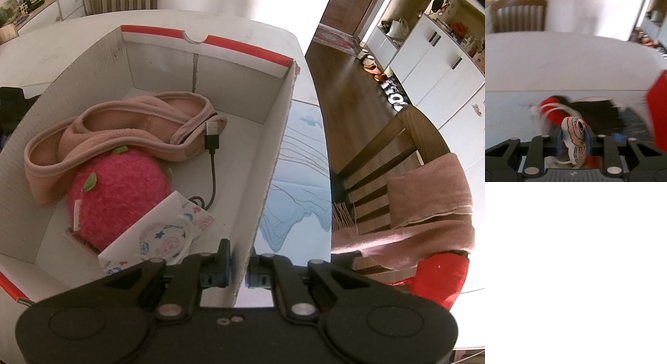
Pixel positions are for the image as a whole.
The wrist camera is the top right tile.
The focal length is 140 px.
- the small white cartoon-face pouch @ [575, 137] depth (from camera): 129mm.
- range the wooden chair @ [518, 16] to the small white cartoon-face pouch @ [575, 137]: 1134mm.
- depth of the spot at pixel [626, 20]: 1183mm.
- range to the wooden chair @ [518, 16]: 946mm.
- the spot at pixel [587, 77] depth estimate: 385mm.
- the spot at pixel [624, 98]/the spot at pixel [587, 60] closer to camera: The spot at pixel [624, 98].
